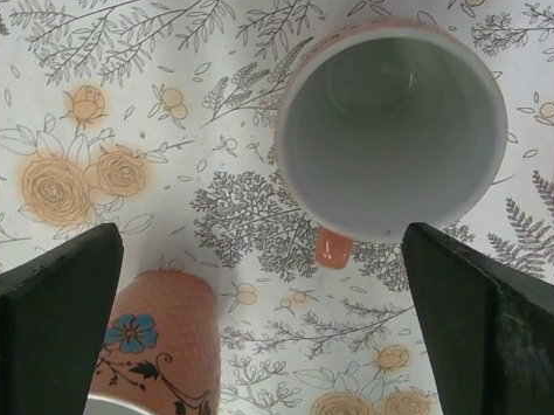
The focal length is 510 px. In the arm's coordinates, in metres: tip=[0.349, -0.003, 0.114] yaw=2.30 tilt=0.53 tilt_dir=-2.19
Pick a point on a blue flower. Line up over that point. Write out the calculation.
Blue flower: at (132, 332)
Spot straight below the gripper: (292, 133)
Offset right in the picture: about -0.064 m
Offset up in the picture: about -0.074 m
Picture right, in the arm's axes = (cos(yaw), sin(yaw)) = (cos(2.30), sin(2.30)) = (-0.666, 0.746)
Picture up, in the arm's axes = (-sin(yaw), cos(yaw)) = (-0.746, -0.666)
Move = offset right * picture right + offset up * picture up = -0.064 * (-0.666, 0.746) + (-0.074) * (-0.746, -0.666) = (0.098, 0.002) m
Target = tip + move = (0.349, -0.003) + (0.098, 0.002) = (0.447, -0.001) m
Distance to move = sqrt(0.098^2 + 0.002^2) = 0.098 m
Lined up already (within 0.02 m)? 0.098 >= 0.02, so no
